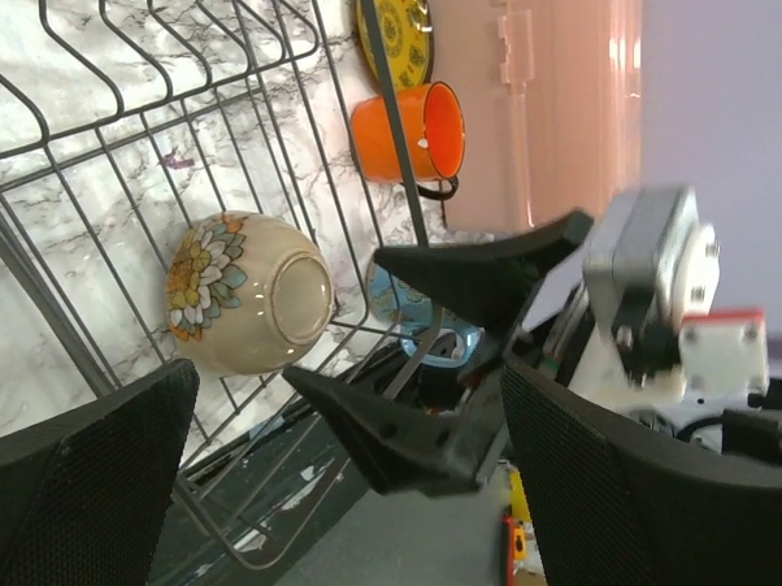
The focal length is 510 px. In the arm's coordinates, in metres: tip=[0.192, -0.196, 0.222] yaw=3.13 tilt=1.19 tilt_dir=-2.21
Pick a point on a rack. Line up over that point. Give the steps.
Rack: at (243, 98)
Where the gripper would land: (29, 338)
Gap right in the image: about 0.146 m
Gap up in the image: about 0.171 m
Image right, in the arm's axes = (cos(yaw), sin(yaw)) = (cos(3.13), sin(3.13)) = (-1.000, 0.012)
Image up, in the arm's axes = (-sin(yaw), cos(yaw)) = (-0.012, -1.000)
Move = gap right * image right + gap up * image up = 0.146 * (-1.000, 0.012) + 0.171 * (-0.012, -1.000) = (-0.148, -0.169) m
Target = tip + move = (0.192, -0.196) + (-0.148, -0.169) = (0.044, -0.365) m
Length of the move = sqrt((-0.148)^2 + (-0.169)^2) = 0.225 m
Lined up already (within 0.02 m)? 0.225 >= 0.02, so no
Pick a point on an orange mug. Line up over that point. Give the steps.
Orange mug: at (431, 111)
Where the gripper would land: (29, 338)
Gap right in the image: about 0.324 m
Gap up in the image: about 0.200 m
Image right, in the arm's axes = (cos(yaw), sin(yaw)) = (cos(3.13), sin(3.13)) = (-1.000, 0.012)
Image up, in the arm's axes = (-sin(yaw), cos(yaw)) = (-0.012, -1.000)
Move = gap right * image right + gap up * image up = 0.324 * (-1.000, 0.012) + 0.200 * (-0.012, -1.000) = (-0.326, -0.196) m
Target = tip + move = (0.192, -0.196) + (-0.326, -0.196) = (-0.134, -0.392) m
Length of the move = sqrt((-0.326)^2 + (-0.196)^2) = 0.380 m
Lined up already (within 0.02 m)? 0.380 >= 0.02, so no
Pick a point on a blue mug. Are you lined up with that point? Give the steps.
Blue mug: at (405, 305)
Where the gripper would land: (29, 338)
Gap right in the image: about 0.319 m
Gap up in the image: about 0.012 m
Image right, in the arm's axes = (cos(yaw), sin(yaw)) = (cos(3.13), sin(3.13)) = (-1.000, 0.012)
Image up, in the arm's axes = (-sin(yaw), cos(yaw)) = (-0.012, -1.000)
Move = gap right * image right + gap up * image up = 0.319 * (-1.000, 0.012) + 0.012 * (-0.012, -1.000) = (-0.319, -0.008) m
Target = tip + move = (0.192, -0.196) + (-0.319, -0.008) = (-0.127, -0.204) m
Length of the move = sqrt((-0.319)^2 + (-0.008)^2) = 0.319 m
Lined up (within 0.02 m)? 0.319 >= 0.02, so no
